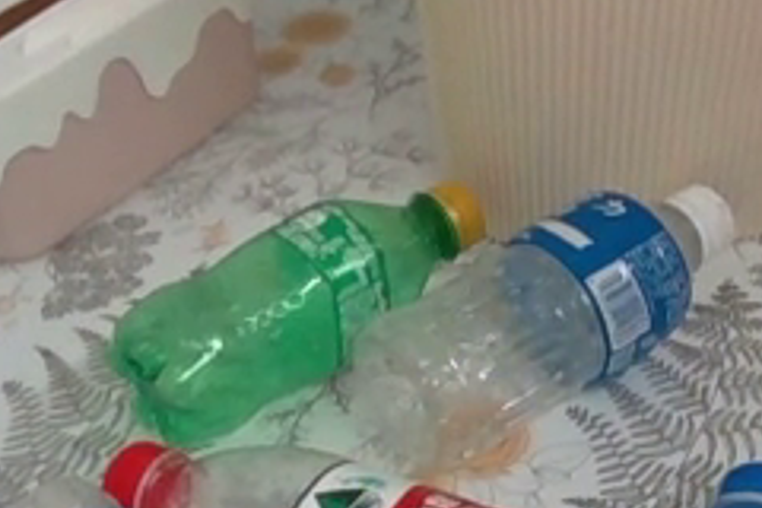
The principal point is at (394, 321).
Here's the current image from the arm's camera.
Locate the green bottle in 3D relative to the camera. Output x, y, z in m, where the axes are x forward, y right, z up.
(0.462, -0.048, 0.000)
